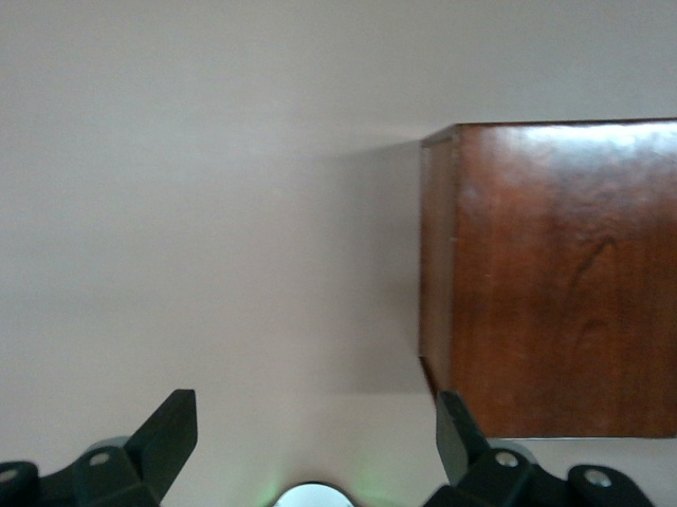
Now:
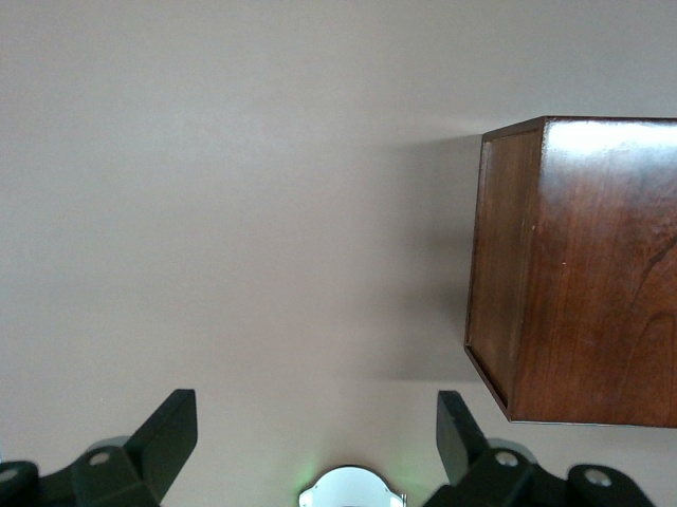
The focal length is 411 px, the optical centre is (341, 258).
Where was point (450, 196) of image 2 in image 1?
[392, 205]
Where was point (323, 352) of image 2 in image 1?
[275, 369]
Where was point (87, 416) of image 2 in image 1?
[42, 444]
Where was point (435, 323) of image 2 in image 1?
[387, 335]
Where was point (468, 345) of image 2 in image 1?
[421, 356]
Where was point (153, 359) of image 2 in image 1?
[106, 383]
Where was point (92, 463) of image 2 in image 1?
on the gripper
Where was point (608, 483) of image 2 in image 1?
on the gripper
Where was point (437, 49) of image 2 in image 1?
[368, 55]
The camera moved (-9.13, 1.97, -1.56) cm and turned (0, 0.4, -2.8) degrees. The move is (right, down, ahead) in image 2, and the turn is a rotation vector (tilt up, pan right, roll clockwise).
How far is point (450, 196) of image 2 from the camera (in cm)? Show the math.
Match in image 1: (392, 205)
Lens distortion: small
Corrected for the turn = (392, 205) rotated by (0, -0.4, 2.8) degrees = (392, 208)
Shift in x = 392 − 450 = -58 px
Pixels from centre = 392 − 341 = 51 px
Depth = (focal length × move right − pixels from centre × move ahead) ÷ shift = (411 × (-9.13) − 51 × (-1.56)) ÷ (-58) = (-3752.43 − (-79.56)) ÷ (-58) = -3672.87 ÷ (-58) = 63.3 cm
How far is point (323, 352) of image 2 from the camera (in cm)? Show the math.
Match in image 1: (275, 369)
Lens distortion: small
Corrected for the turn = (275, 369) rotated by (0, -0.4, 2.8) degrees = (267, 366)
Shift in x = 267 − 323 = -56 px
Pixels from centre = 267 − 341 = -74 px
Depth = (focal length × move right − pixels from centre × move ahead) ÷ shift = (411 × (-9.13) − (-74) × (-1.56)) ÷ (-56) = (-3752.43 − 115.44) ÷ (-56) = -3867.87 ÷ (-56) = 69.1 cm
